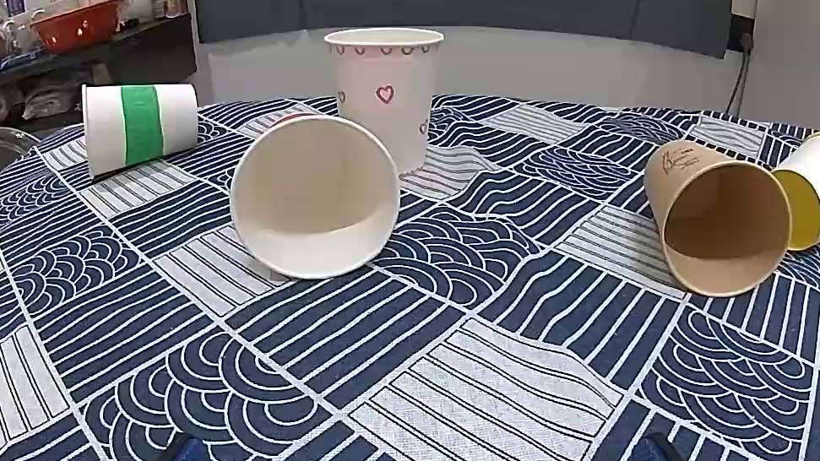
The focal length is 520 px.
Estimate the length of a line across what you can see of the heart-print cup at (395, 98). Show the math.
Physical size: about 5.7 cm
Edges: (337, 90), (431, 103)
Apparent size = sqrt((431 - 337)^2 + (103 - 90)^2) = 95 px
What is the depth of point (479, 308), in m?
0.22
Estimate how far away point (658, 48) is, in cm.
93.5
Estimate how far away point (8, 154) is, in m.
0.65
